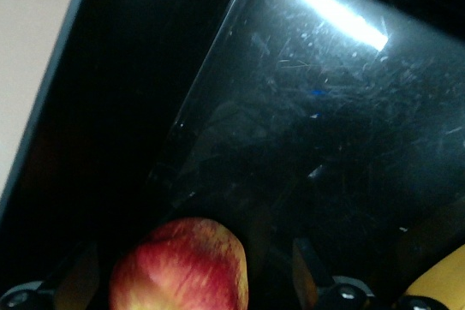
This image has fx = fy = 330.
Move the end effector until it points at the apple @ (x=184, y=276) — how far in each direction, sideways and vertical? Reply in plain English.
Jog 0.5 cm left and 0.5 cm down.

